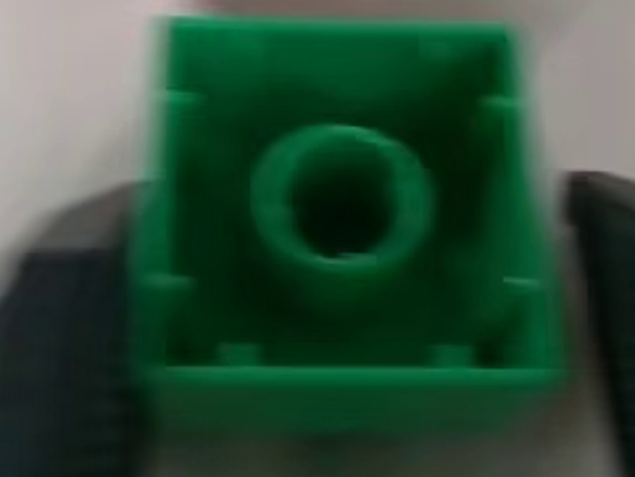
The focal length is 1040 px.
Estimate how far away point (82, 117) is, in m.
0.11
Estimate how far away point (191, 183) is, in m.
0.10
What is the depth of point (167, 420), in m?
0.09
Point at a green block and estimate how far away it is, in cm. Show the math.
Position in the image: (343, 270)
Opposite edges: (347, 25), (347, 430)
Size in the image = 430 - 25 = 405 px
True size ≈ 3.7 cm
Distance = focal length * true size / size in the image = 1040 * 3.7 / 405 = 9.5 cm
